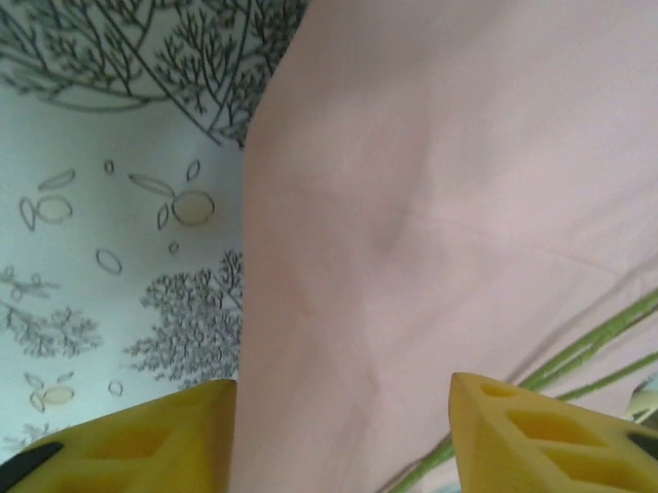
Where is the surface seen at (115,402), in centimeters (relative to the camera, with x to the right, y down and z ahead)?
(-6.7, 4.8, 12.3)

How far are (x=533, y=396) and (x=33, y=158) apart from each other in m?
0.100

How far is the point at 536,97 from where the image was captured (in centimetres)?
10.3

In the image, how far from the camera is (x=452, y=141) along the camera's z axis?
10.2cm

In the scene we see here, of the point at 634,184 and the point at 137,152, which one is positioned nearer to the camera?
the point at 137,152

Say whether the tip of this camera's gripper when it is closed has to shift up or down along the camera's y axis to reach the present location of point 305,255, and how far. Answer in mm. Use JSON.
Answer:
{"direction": "up", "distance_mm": 32}

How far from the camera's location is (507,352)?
0.221m

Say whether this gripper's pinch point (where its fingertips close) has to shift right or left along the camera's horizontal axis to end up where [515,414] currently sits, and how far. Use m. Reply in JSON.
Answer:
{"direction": "right", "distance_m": 0.031}

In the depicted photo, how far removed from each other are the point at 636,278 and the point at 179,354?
0.243 meters

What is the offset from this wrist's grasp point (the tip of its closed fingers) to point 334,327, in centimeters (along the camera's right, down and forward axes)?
(-0.1, -0.7, 4.5)

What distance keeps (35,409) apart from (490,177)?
0.146 m

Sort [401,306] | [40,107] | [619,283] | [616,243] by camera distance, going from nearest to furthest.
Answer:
[40,107] → [401,306] → [616,243] → [619,283]

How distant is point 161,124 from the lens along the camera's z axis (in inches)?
2.89

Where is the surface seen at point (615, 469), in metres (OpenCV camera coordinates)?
(0.040, 0.032, 0.057)

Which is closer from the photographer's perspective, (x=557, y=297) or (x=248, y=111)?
(x=248, y=111)

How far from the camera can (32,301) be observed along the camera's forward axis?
8.8 centimetres

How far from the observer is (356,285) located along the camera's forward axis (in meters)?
0.127

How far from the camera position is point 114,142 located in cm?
7.2

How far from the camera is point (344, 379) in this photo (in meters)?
0.171

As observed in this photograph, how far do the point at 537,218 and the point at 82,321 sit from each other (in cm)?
14.5

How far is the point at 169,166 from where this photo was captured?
0.079 m

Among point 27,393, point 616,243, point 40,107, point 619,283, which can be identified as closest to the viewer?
point 40,107

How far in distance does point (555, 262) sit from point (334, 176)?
128mm

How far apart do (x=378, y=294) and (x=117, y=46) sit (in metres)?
0.101

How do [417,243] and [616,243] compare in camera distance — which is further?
[616,243]

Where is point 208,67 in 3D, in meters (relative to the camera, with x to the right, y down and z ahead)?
(-0.022, -0.032, 0.070)

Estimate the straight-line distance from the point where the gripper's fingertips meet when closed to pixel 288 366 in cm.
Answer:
5.4
